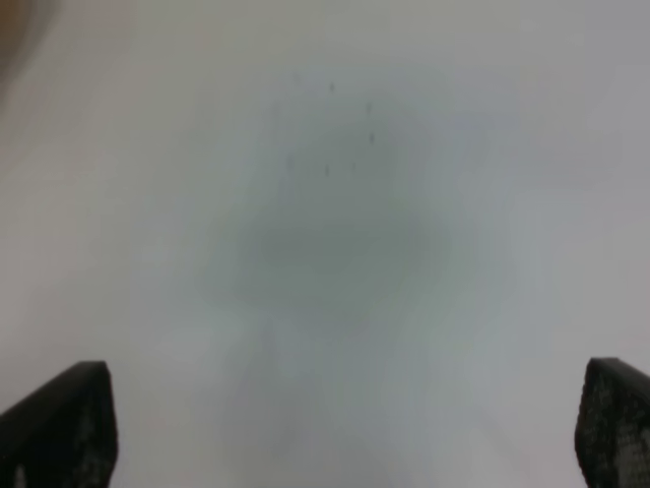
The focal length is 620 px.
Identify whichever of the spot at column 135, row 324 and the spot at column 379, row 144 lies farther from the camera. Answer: spot at column 379, row 144
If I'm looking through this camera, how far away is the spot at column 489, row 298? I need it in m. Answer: 0.404
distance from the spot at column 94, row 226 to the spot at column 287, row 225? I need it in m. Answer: 0.131
